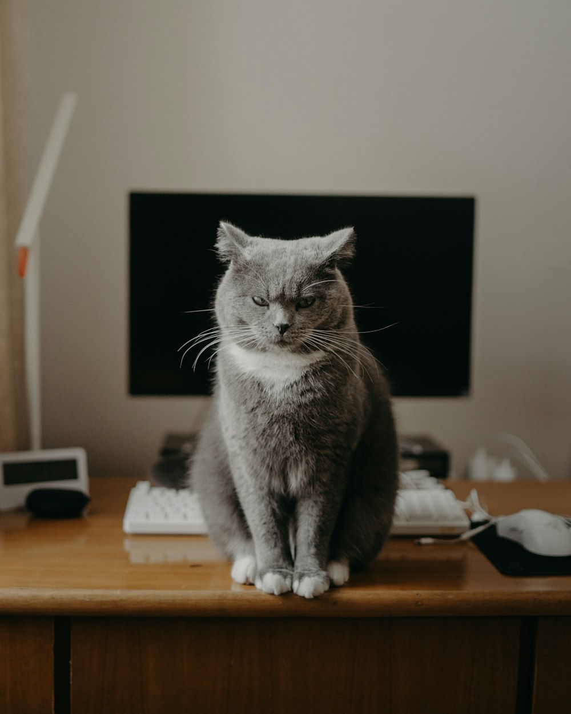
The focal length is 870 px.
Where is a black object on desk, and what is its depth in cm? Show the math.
Position in the image: (56, 502)
Edges: (25, 502), (88, 502)
Size in the image = 88 − 25 = 63 px
Actual size ≈ 7.4 cm
Depth = focal length × actual size / size in the image = 870 × 7.4 / 63 = 102.2 cm
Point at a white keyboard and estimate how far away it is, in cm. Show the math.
Position in the image: (188, 517)
Edges: (125, 511), (465, 514)
Size in the image = √((465 − 125)² + (514 − 511)²) = 340 px
Actual size ≈ 39.5 cm
Depth = focal length × actual size / size in the image = 870 × 39.5 / 340 = 101.1 cm
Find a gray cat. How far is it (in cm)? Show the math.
Position in the image: (293, 420)
Edges: (282, 240), (308, 597)
Size in the image = √((308 − 282)² + (597 − 240)²) = 358 px
Actual size ≈ 35.8 cm
Depth = focal length × actual size / size in the image = 870 × 35.8 / 358 = 87.0 cm
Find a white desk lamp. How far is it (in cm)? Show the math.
Position in the image: (32, 257)
Edges: (32, 446), (66, 92)
Size in the image = √((66 − 32)² + (446 − 92)²) = 356 px
Actual size ≈ 46.0 cm
Depth = focal length × actual size / size in the image = 870 × 46.0 / 356 = 112.4 cm
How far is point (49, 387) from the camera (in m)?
1.438
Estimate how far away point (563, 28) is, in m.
1.398
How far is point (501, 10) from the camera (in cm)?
139.8
